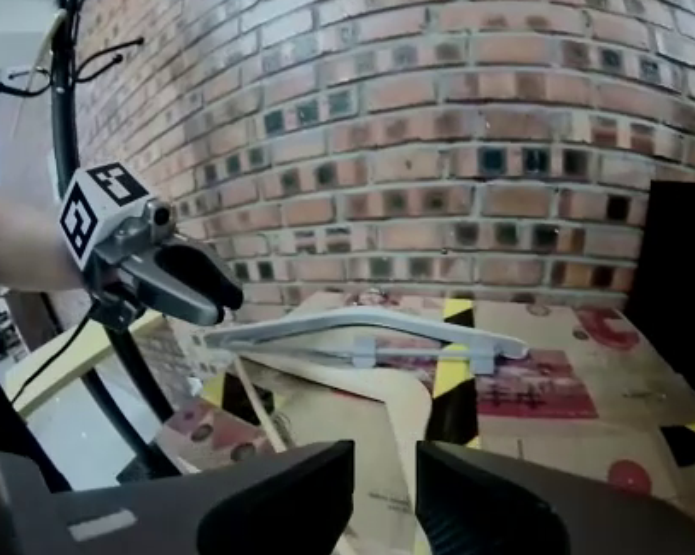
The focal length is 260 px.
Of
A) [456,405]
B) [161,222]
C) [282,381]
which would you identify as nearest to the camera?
[456,405]

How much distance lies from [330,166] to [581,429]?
529mm

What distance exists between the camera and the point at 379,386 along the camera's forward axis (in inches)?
10.34

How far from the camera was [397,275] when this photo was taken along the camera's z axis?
486 millimetres

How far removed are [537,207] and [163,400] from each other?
88.8 centimetres

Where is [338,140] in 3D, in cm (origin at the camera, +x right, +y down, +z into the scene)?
(-1.9, -24.6, 45.0)

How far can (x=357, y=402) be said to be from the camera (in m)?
0.250

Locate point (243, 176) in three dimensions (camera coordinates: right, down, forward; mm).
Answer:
(-228, -222, 548)

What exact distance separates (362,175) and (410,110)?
13.6 centimetres

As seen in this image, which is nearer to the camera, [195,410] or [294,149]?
[195,410]

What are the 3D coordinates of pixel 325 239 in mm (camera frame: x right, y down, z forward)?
(-45, -76, 522)

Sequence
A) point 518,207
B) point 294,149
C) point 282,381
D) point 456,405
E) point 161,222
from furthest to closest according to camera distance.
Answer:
point 294,149, point 518,207, point 282,381, point 161,222, point 456,405

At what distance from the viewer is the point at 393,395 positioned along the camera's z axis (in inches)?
9.77

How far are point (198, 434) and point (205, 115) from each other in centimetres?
64.4

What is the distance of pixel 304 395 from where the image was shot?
27.0 centimetres

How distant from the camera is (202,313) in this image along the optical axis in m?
0.211

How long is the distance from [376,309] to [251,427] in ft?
0.819

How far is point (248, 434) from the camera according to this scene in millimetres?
217

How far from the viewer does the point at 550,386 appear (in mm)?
214

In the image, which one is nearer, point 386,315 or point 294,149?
point 386,315

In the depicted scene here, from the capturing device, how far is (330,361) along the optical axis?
31.9 cm

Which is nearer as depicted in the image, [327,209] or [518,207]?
[518,207]

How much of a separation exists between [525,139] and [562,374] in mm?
354
